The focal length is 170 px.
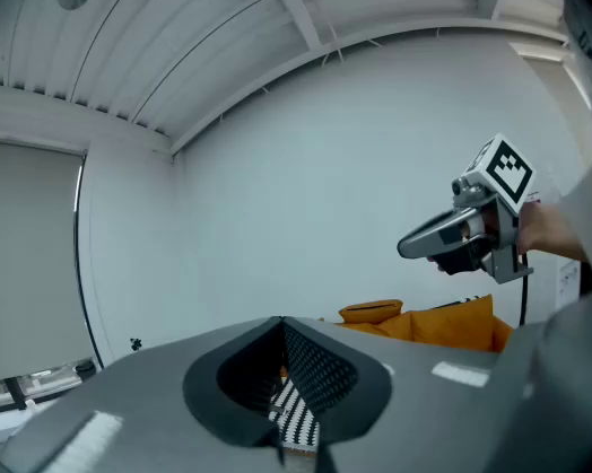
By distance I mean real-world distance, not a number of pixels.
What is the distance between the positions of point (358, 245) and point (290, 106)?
135.6cm

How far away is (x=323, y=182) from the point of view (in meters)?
1.244

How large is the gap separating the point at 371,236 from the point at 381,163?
0.527 m

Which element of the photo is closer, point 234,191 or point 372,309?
point 372,309

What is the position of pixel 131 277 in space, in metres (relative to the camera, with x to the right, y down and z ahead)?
(-1.502, 0.377, 1.159)

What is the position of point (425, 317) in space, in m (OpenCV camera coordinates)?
(0.688, 0.428, 0.738)

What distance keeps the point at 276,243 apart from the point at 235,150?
3.431ft

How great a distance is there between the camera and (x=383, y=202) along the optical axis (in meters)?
1.091

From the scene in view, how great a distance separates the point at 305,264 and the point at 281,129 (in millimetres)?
1195

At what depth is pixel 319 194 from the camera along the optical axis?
1.257m

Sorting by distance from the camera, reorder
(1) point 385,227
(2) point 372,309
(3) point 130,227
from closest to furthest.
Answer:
(2) point 372,309
(1) point 385,227
(3) point 130,227

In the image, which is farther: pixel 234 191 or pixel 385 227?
pixel 234 191

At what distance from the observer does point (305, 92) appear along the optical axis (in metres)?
1.294

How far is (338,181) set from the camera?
120.5cm

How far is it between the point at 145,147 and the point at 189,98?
79.5 cm

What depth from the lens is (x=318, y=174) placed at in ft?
4.135

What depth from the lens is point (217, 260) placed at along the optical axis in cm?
161.4

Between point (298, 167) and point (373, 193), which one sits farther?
point (298, 167)

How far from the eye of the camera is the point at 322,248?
1.243m

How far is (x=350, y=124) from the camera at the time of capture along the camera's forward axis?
1.164 m

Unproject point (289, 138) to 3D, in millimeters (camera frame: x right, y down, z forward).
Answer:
(-47, -846, 1346)

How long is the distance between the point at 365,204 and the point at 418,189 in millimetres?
385

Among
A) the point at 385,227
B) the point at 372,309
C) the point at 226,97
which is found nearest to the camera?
the point at 372,309
